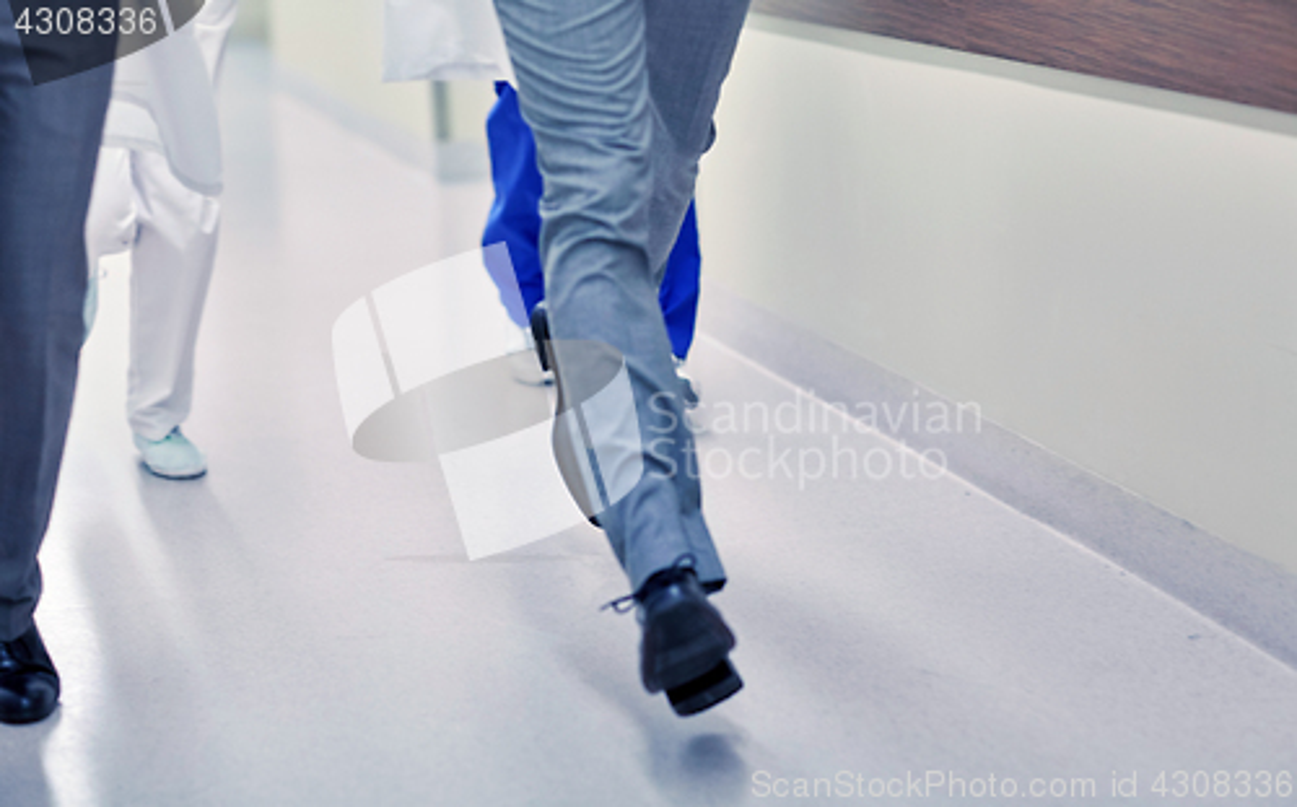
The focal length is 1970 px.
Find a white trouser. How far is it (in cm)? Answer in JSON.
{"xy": [156, 276], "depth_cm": 295.0}
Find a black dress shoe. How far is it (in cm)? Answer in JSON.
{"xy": [683, 642], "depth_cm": 219.5}
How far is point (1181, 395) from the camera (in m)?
2.67
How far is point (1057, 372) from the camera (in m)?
2.86
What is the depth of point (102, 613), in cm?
264.2
